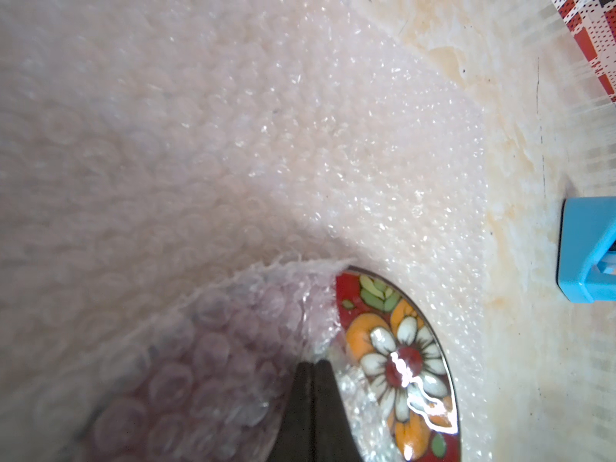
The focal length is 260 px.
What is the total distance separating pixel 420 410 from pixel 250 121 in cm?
14.3

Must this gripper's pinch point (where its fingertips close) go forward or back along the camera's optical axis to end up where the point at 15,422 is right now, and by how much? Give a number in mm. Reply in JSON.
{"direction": "back", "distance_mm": 29}

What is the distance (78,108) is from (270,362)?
9.3 centimetres

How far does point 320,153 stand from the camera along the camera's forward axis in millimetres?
117

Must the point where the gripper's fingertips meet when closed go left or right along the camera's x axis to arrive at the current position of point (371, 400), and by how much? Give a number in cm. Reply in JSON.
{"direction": "right", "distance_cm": 2.6}

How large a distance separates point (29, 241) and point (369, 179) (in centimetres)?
12.6

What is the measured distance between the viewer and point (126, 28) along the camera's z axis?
0.082 m

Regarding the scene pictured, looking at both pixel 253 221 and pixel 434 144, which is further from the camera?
pixel 434 144

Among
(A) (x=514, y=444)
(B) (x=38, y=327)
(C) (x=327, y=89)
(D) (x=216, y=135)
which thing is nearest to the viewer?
(B) (x=38, y=327)

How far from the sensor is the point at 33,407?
2.68 inches

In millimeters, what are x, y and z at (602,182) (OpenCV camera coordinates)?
(445, -69, 385)

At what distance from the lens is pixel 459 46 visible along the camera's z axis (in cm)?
18.9

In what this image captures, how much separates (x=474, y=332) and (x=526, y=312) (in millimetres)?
87

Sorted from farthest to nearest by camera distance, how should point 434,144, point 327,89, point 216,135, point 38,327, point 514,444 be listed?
point 514,444, point 434,144, point 327,89, point 216,135, point 38,327

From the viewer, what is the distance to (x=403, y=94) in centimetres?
15.0

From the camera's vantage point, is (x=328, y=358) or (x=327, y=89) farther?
(x=327, y=89)

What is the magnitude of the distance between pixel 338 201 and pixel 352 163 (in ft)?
0.067

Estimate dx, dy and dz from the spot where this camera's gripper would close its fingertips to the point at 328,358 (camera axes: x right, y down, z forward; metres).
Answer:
(0.007, -0.004, 0.004)

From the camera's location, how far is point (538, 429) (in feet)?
0.710

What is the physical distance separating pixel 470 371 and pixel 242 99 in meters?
0.199

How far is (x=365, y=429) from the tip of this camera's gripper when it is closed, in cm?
3.7

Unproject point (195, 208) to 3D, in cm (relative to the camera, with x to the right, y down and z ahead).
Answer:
(-3.9, -0.7, 8.9)

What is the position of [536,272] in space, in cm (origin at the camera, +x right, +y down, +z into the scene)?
(21.0, 3.5, 23.6)

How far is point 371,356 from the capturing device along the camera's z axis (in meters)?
0.111

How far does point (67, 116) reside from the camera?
73 millimetres

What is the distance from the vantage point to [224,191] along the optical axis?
94mm

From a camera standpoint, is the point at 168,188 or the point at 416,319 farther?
the point at 416,319
